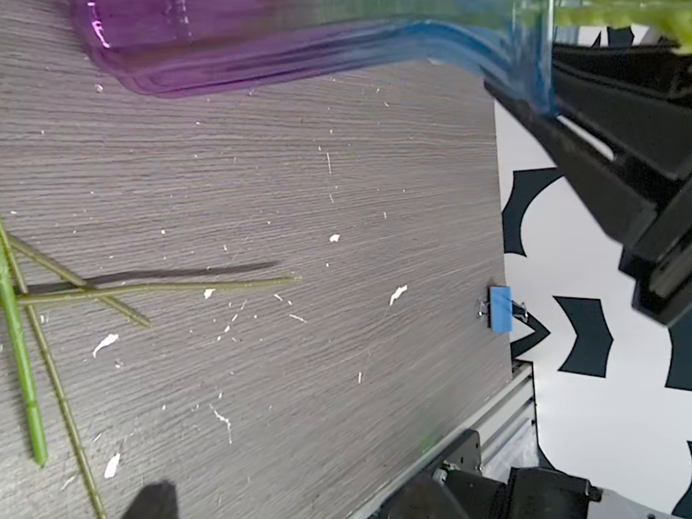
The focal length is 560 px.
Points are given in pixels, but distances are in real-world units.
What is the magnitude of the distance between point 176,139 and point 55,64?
8.1 cm

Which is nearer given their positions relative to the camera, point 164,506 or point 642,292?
point 164,506

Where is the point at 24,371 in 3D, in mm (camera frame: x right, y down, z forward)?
(-146, 47, 245)

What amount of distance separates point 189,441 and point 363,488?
0.674 ft

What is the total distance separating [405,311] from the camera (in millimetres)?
555

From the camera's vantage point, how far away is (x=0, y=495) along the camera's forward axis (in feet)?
0.816

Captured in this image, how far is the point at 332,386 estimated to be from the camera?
0.459 metres

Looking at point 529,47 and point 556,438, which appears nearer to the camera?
point 529,47

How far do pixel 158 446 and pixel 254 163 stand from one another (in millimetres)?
178

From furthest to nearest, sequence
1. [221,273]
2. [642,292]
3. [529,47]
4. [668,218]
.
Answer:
1. [221,273]
2. [642,292]
3. [668,218]
4. [529,47]

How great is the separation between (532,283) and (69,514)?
2.250 feet

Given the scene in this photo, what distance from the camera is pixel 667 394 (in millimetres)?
757

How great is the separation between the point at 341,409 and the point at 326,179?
6.85 inches

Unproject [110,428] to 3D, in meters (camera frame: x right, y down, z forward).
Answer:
(-0.126, 0.083, 0.295)

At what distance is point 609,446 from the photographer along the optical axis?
2.637 feet

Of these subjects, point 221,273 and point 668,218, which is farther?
point 221,273

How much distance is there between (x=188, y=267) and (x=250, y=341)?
73 millimetres

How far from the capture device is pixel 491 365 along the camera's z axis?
0.729 m

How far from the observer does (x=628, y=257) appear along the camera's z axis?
0.746 feet

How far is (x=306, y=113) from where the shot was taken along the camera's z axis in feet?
1.395

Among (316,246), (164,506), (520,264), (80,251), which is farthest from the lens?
(520,264)

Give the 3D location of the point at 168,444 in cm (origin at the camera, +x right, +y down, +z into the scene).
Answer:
(-10.4, 9.9, 32.7)

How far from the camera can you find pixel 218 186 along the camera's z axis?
1.160 feet
